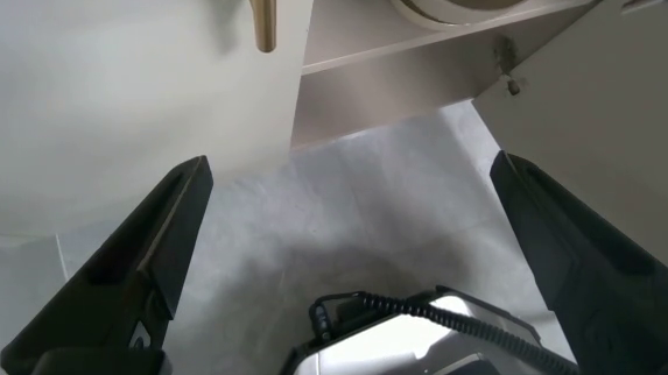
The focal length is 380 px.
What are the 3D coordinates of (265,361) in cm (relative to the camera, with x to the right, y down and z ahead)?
(-12.1, 30.7, 67.4)

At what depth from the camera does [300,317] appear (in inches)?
27.24

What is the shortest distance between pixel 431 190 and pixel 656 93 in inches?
14.65

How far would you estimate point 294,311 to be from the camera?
0.689m

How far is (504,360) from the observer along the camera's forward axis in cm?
52.4

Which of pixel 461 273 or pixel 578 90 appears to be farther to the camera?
pixel 461 273

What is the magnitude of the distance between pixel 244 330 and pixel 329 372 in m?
0.221

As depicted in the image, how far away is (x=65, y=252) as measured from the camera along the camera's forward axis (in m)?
0.618

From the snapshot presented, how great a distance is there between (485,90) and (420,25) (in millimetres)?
355

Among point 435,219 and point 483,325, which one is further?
point 435,219

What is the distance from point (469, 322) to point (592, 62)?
0.372m

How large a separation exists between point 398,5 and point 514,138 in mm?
410

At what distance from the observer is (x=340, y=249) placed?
70.8 centimetres

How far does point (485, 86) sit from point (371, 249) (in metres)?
0.356

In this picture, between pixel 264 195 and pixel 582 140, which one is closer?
pixel 582 140

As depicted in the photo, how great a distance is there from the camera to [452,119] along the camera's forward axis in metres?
0.766

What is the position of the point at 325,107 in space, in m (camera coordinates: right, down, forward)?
(-0.013, -0.128, 0.609)

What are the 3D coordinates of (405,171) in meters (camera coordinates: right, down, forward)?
(0.137, -0.031, 0.741)

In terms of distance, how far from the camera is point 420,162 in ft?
2.457

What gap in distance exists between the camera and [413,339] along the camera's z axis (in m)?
0.514

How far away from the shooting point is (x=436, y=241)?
2.450 ft
